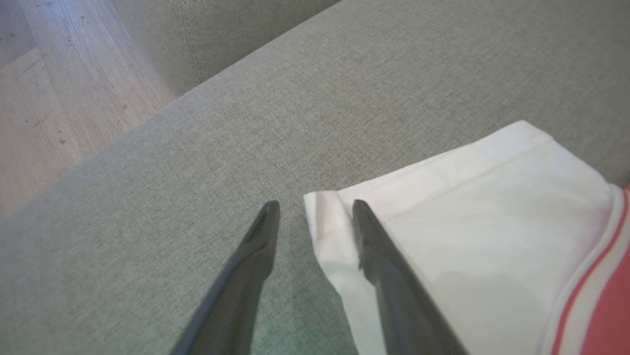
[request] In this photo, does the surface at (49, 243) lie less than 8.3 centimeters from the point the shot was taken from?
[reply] No
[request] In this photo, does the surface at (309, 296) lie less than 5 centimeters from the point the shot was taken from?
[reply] No
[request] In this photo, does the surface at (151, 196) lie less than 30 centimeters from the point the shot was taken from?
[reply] Yes
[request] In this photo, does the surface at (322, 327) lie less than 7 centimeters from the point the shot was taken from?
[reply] No
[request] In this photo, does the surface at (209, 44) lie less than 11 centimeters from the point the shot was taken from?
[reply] No
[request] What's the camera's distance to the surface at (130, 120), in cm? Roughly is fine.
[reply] 55
